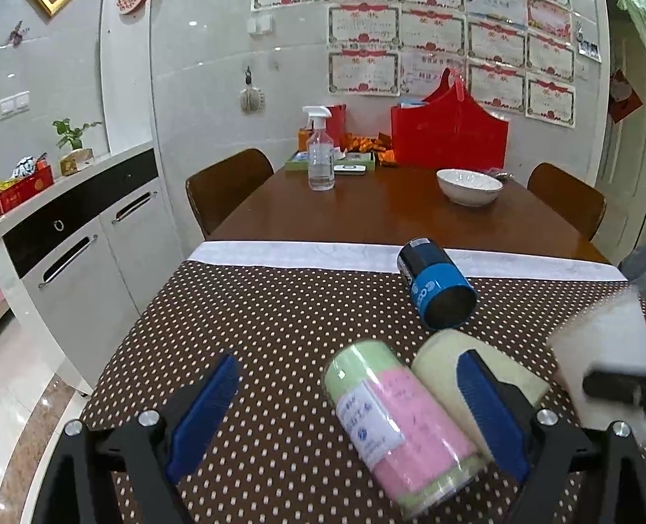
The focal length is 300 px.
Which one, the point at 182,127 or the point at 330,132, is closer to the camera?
the point at 330,132

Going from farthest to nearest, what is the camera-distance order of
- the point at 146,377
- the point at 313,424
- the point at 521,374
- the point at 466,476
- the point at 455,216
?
1. the point at 455,216
2. the point at 146,377
3. the point at 313,424
4. the point at 521,374
5. the point at 466,476

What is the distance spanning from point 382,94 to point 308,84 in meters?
0.294

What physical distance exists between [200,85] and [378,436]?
140.9 cm

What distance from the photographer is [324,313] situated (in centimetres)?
35.4

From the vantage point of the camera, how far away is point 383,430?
16.6 centimetres

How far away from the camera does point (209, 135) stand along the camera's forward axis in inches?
47.21

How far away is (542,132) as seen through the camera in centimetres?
95.6

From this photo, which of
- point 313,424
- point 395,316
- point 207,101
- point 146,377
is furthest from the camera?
point 207,101

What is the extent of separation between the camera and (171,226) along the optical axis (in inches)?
55.84

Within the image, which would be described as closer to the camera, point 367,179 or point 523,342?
point 523,342

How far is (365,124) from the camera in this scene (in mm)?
1099

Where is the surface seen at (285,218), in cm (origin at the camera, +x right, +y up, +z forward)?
(-7.9, 9.0, 61.1)

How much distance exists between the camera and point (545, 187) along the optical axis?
0.850 meters

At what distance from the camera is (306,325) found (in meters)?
0.340

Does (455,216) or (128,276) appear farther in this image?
(128,276)

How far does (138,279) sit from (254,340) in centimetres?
115.2

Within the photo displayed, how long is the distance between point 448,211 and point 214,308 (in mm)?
516

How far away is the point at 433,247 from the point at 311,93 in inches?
38.78

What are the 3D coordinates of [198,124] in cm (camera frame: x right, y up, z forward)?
(-57.7, 62.7, 117.7)

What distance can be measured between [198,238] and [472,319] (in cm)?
144.8

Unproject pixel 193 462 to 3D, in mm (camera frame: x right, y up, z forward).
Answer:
(-40, -59, 68)

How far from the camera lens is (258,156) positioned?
3.231 ft
